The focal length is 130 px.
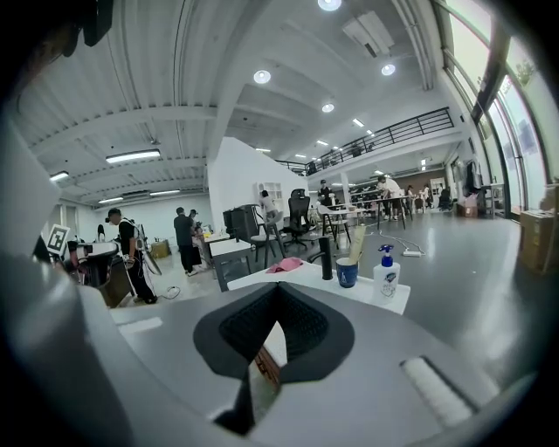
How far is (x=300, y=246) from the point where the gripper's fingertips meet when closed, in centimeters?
269.5

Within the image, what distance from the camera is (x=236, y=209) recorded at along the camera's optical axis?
2.968 meters

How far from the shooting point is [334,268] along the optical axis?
151.1 centimetres

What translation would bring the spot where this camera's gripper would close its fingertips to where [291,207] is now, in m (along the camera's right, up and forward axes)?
(0.220, 0.224, 2.237)

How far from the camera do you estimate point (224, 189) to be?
148.94 inches

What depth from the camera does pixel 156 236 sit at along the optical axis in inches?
167.59

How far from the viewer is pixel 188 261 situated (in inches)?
96.30

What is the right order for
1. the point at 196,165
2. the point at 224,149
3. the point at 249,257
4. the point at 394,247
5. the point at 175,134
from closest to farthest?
the point at 249,257, the point at 394,247, the point at 175,134, the point at 196,165, the point at 224,149

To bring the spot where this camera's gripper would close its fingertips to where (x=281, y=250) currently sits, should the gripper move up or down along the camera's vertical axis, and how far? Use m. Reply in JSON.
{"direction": "down", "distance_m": 0.415}

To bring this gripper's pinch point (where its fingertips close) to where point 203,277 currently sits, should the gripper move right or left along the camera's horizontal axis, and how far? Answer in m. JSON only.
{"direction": "left", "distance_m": 1.532}

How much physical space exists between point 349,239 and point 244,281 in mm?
2363

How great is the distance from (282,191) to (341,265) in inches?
184.86

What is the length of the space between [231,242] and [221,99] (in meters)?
1.982

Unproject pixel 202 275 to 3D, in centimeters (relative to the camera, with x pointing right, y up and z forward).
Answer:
(-164.6, -125.3, 246.0)

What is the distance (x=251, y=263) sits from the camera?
1357 millimetres

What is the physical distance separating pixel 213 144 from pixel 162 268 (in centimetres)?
361.9

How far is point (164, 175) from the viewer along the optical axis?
3.449m

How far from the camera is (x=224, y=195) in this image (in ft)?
12.435

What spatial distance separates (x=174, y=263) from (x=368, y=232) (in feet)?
18.183

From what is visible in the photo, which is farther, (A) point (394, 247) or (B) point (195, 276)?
(B) point (195, 276)

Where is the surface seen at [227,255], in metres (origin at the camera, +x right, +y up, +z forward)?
(-0.510, -0.380, 1.227)

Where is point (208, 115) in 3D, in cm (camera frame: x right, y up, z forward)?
(-108.0, 154.3, 157.8)

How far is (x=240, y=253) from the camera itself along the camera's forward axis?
1.295 metres

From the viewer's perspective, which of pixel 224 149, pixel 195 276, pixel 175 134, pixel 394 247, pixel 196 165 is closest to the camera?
pixel 394 247

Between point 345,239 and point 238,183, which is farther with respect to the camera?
point 238,183

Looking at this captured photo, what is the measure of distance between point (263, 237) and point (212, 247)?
27.43 inches

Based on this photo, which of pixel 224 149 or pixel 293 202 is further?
pixel 224 149
